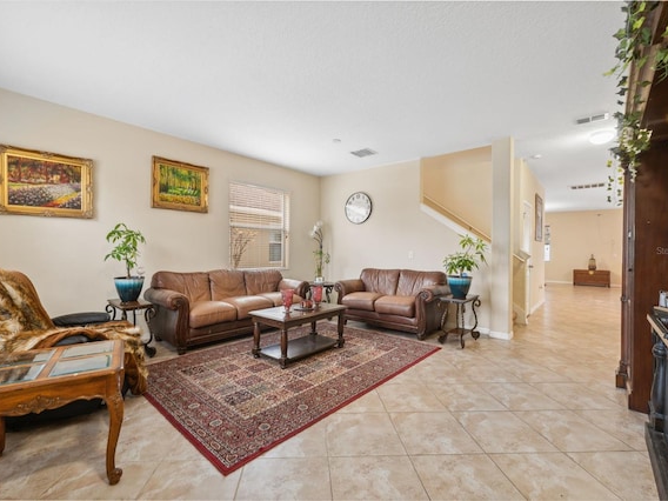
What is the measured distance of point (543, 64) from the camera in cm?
260

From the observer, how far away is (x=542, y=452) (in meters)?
1.89

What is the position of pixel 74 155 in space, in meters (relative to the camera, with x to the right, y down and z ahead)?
(-2.83, -1.03, 3.35)

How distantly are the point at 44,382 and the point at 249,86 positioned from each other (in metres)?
2.65

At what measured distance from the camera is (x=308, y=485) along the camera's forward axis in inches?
62.4

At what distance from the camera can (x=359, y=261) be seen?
5968 mm

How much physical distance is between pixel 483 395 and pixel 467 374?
45 cm

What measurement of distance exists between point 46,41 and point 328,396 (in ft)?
11.1

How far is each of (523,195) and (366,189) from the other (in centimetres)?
264

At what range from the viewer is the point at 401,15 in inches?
81.3

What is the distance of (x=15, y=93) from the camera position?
2978mm

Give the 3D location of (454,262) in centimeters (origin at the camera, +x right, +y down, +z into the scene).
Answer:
(166, 17, 447)

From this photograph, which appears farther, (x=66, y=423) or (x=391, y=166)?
(x=391, y=166)

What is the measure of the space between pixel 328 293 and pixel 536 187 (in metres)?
4.95

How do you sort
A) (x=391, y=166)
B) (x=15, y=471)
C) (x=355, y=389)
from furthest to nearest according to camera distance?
(x=391, y=166), (x=355, y=389), (x=15, y=471)

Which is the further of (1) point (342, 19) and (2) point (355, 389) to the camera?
(2) point (355, 389)

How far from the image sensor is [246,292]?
15.5ft

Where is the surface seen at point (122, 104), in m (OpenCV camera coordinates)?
(-2.21, -1.53, 3.24)

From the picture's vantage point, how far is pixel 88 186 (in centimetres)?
343

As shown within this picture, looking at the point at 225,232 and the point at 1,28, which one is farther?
the point at 225,232

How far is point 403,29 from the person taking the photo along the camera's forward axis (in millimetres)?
2196

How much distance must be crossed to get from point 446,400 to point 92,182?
4.19 metres

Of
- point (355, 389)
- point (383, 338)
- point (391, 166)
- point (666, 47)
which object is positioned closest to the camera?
point (666, 47)
